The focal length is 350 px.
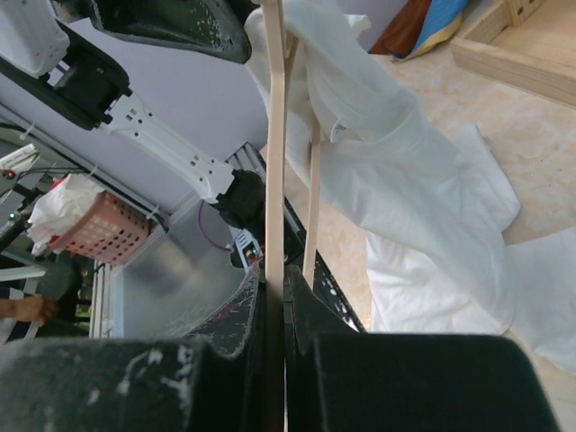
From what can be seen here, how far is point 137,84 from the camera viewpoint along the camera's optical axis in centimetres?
72.9

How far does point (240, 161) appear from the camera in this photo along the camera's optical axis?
0.88 m

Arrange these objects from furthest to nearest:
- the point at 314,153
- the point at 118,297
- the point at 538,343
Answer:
the point at 118,297, the point at 538,343, the point at 314,153

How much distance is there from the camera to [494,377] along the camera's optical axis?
0.04m

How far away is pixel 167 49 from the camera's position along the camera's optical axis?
2.318 feet

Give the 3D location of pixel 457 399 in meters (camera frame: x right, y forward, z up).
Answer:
(0.016, 0.034, -0.017)

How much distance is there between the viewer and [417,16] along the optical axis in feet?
2.23

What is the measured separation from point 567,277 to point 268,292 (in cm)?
39.6

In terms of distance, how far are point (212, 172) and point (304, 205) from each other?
195 mm

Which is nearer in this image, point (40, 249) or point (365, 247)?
point (365, 247)

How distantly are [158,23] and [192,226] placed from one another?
708 millimetres

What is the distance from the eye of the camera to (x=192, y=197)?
91.1 cm

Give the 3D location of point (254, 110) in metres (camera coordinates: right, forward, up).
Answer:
(-0.082, 0.853, 0.264)

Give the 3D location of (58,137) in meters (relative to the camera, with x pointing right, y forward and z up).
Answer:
(-0.480, 0.728, 0.171)

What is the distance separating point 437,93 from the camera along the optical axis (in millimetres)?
610

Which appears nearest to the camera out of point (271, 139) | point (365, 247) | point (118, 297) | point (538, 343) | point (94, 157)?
point (271, 139)

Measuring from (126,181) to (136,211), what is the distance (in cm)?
11.6

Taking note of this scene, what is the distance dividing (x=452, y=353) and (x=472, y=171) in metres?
0.52

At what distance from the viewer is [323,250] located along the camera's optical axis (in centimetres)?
58.4

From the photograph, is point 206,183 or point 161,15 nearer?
point 161,15

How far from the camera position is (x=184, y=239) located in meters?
0.84

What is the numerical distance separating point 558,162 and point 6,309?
5.202 feet

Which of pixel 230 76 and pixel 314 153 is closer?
pixel 314 153
